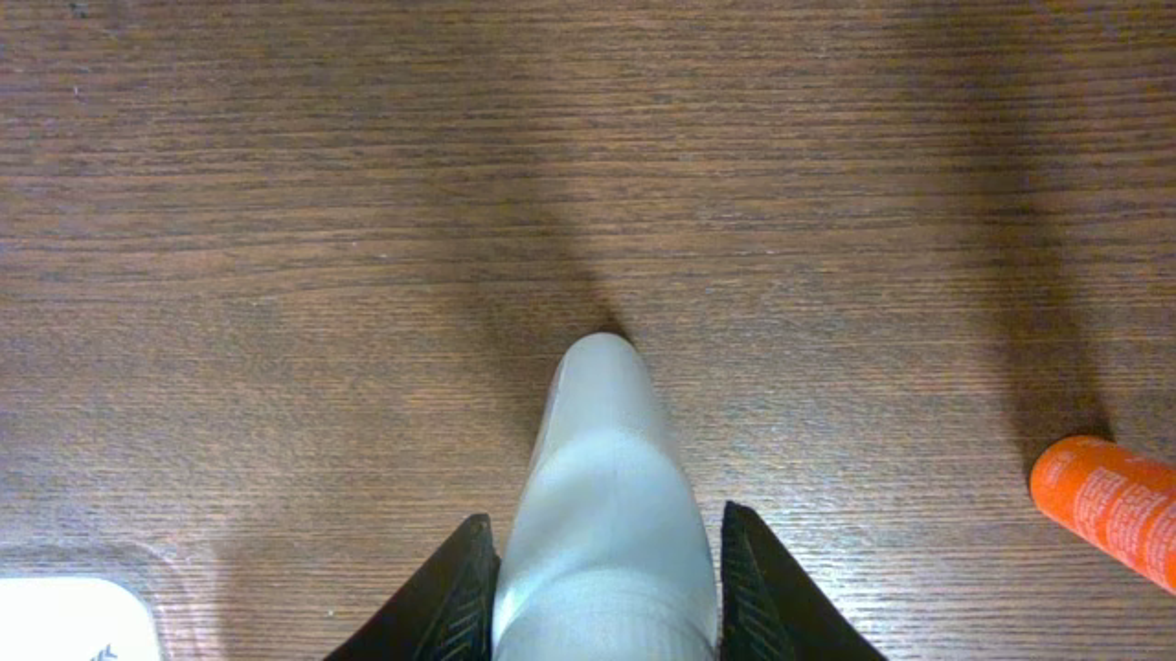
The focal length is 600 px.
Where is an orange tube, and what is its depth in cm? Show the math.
Location: (1105, 489)
Opposite edges: (1096, 544), (1147, 459)
Size in pixels = sqrt((1147 - 1096)^2 + (544 - 459)^2) = 99 px
True size ≈ 2.6 cm
Distance from the camera = focal length * true size / size in pixels = 600 * 2.6 / 99 = 15.8 cm
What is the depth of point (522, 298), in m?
0.169
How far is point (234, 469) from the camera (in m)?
0.179
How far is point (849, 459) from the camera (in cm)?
17.7
